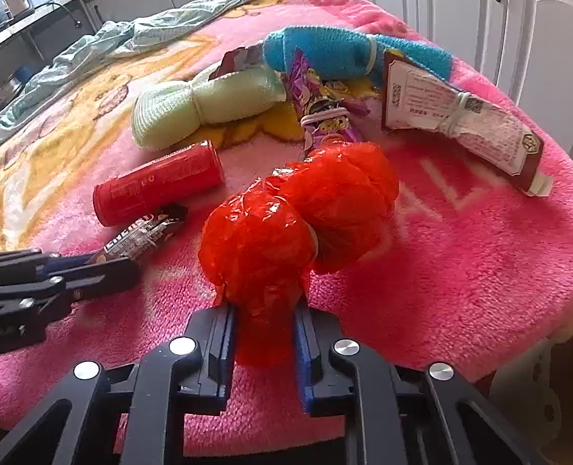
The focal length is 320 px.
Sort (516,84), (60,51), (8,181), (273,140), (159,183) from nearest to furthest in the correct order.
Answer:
(159,183)
(273,140)
(8,181)
(516,84)
(60,51)

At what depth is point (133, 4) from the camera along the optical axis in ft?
3.719

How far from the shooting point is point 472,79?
22.5 cm

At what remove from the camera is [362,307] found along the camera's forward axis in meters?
0.143

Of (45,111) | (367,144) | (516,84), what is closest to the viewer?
(367,144)

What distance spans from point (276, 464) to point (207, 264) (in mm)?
115

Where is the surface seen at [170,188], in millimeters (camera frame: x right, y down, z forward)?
(-73, -27, 188)

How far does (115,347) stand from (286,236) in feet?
0.406

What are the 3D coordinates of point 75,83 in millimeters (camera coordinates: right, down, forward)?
(-387, -271, 435)

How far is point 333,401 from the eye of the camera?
0.069 m

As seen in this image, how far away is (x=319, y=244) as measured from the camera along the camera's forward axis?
12.1 centimetres

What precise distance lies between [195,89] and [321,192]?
0.578 feet

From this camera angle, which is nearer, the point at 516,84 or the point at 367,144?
the point at 367,144

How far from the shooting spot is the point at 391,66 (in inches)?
6.69

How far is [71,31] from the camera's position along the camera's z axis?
3.630 ft

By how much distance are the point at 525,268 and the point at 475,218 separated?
0.042m

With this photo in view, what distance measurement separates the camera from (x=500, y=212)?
15.1cm

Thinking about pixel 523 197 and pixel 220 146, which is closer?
pixel 523 197

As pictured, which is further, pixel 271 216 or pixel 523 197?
pixel 523 197

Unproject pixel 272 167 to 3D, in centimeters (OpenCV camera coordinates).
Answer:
(-0.9, -4.4, 20.8)

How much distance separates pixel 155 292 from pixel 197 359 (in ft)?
0.332

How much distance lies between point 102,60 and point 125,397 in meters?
0.605

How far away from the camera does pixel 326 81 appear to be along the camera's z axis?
0.217 metres
